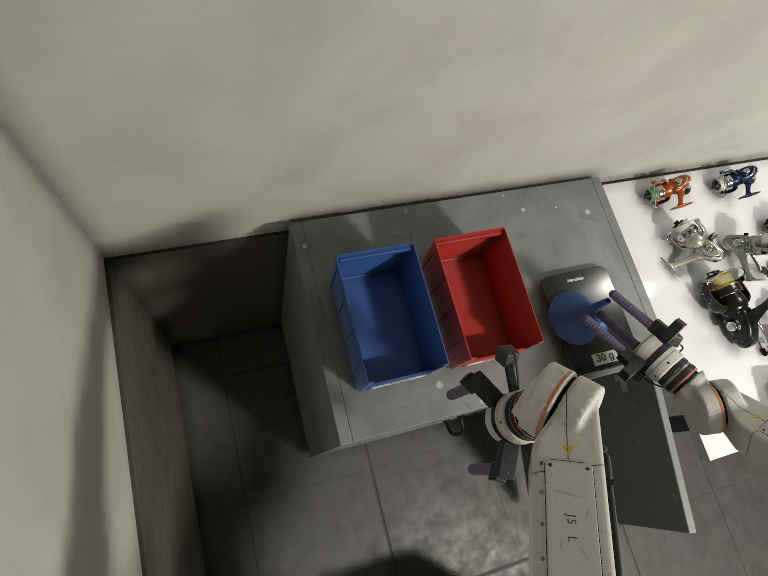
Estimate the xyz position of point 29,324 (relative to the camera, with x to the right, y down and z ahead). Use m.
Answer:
(-0.410, 0.042, 0.622)

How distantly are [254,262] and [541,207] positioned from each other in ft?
2.216

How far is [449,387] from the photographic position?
3.452ft

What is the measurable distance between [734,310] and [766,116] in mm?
453

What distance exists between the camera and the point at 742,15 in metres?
0.837

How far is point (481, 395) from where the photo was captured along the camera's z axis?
730mm

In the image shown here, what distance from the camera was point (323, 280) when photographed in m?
1.071

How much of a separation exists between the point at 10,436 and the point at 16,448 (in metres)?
0.016

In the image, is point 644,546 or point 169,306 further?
point 644,546

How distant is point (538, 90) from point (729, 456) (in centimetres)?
180.6

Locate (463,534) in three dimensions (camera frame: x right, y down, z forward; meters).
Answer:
(0.256, 0.794, 1.736)

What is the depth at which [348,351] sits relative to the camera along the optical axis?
1020 mm

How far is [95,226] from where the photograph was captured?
937 mm

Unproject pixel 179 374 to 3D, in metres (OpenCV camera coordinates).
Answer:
(-0.653, 0.276, 1.719)

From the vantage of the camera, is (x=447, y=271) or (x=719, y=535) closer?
(x=447, y=271)

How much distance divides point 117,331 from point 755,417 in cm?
111.4

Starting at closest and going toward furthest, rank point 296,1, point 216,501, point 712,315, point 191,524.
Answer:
point 296,1
point 712,315
point 191,524
point 216,501

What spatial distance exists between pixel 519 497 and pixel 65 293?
1545 mm

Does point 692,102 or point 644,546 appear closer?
point 692,102

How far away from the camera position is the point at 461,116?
90.5cm

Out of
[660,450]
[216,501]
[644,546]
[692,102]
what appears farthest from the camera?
[644,546]

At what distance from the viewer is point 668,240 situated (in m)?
1.318

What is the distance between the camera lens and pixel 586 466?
53.3cm
